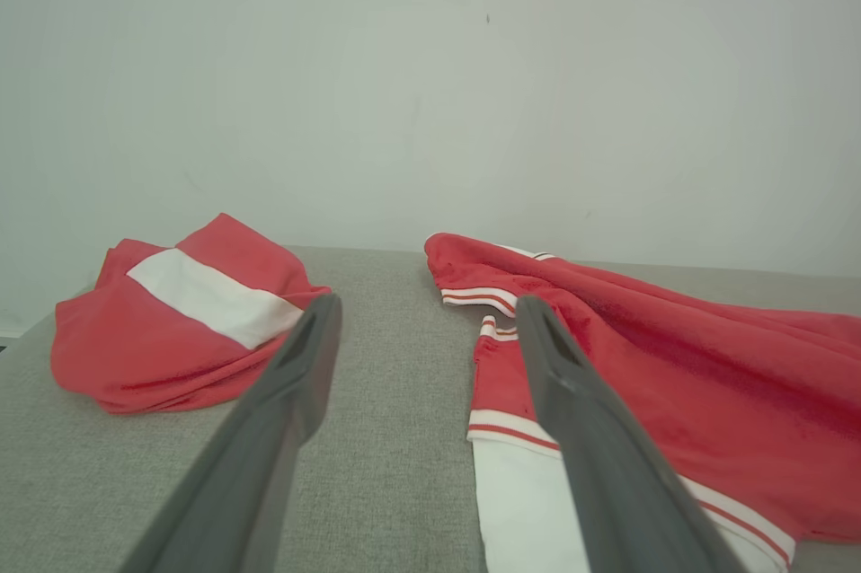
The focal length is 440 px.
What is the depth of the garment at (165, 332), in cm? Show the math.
Real span ≈ 14.9 cm
Opposite edges: (98, 403), (259, 234)
Span in the image = √((259 - 98)² + (403 - 234)²) = 233 px
Depth = focal length × real span / span in the image = 440 × 14.9 / 233 = 28.1 cm
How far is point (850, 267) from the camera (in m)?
0.685
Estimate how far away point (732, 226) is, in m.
0.660
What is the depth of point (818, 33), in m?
0.540
